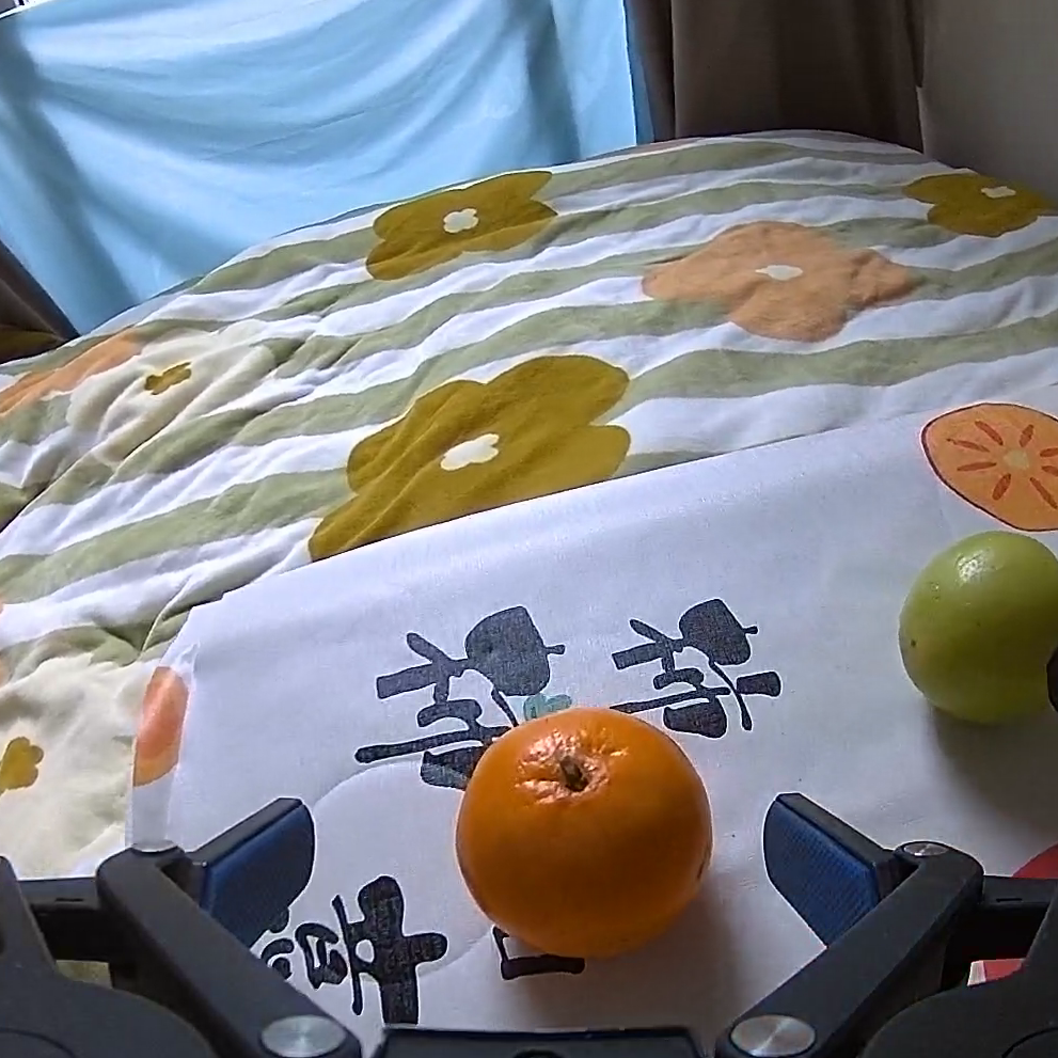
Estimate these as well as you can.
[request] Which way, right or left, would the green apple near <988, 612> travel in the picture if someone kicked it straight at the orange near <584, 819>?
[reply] left
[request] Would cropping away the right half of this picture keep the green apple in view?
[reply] no
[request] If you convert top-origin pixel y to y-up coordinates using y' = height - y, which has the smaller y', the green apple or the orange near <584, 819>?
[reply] the orange
